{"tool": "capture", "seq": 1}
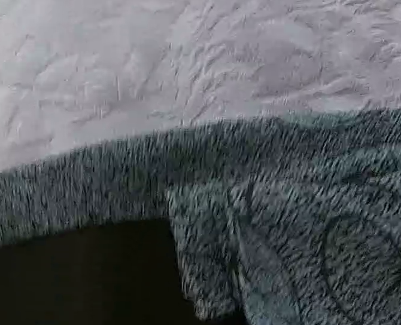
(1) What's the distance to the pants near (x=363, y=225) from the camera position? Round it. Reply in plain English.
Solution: The depth is 10cm.
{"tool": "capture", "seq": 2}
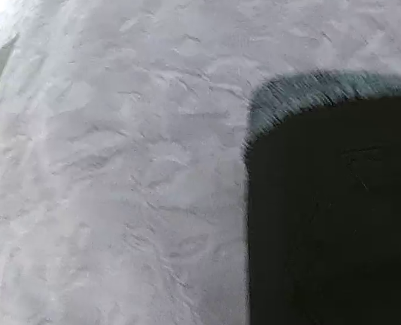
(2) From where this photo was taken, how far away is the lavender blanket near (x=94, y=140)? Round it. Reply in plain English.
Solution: It's roughly 30cm from the lens.
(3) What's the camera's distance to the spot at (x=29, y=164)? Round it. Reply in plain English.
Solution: I'd say 31cm.
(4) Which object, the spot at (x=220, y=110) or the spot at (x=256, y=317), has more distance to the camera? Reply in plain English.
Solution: The spot at (x=220, y=110), it's more distant.
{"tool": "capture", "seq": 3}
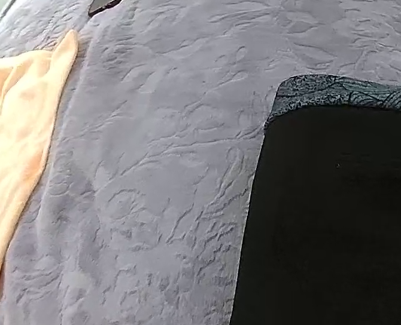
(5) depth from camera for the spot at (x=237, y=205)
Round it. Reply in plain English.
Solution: Looks like 26cm.
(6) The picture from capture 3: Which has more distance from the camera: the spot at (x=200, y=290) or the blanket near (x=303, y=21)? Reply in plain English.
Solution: the blanket near (x=303, y=21)
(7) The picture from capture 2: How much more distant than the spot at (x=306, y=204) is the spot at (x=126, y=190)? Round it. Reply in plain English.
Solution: Looks like 11cm.
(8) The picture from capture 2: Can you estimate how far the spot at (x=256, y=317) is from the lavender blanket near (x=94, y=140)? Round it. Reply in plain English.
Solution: 21cm
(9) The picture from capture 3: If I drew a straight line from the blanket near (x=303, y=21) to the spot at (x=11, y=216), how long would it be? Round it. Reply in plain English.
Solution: I'd say 35cm.
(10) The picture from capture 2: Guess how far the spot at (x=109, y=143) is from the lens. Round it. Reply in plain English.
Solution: About 29cm.
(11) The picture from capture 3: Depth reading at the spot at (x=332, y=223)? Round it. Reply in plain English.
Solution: It's about 18cm away.
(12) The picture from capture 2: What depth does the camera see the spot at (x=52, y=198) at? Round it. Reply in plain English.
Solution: 28cm, roughly.
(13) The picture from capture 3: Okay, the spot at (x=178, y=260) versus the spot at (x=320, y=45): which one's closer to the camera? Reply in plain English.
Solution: The closer one is the spot at (x=178, y=260).
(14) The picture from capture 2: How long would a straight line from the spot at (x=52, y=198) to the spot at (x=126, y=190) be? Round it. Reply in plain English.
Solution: They're about 7cm apart.
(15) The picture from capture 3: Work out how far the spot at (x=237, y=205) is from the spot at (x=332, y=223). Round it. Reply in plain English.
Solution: Somewhere around 9cm.
